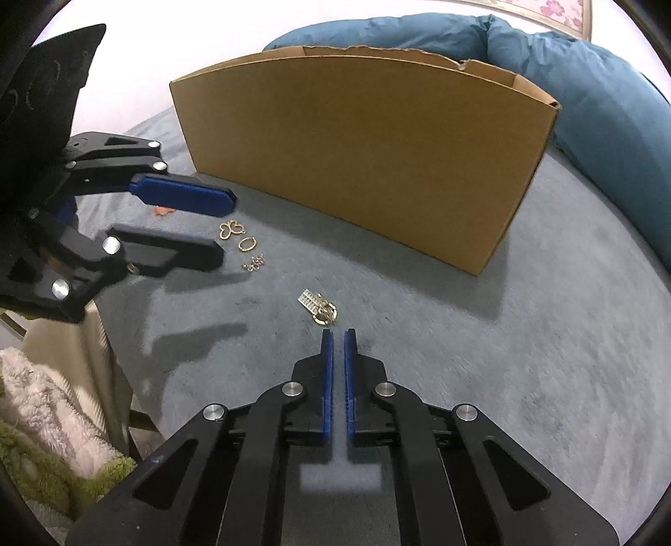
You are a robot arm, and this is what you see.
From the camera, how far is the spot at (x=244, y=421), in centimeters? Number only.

7.0

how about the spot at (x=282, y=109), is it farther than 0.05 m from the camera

Yes.

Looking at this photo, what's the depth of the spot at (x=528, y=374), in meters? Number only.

0.107

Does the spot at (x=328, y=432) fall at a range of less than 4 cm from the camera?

No.

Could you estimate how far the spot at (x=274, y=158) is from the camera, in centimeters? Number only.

16.1

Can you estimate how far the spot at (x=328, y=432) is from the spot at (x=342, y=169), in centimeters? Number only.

13.0

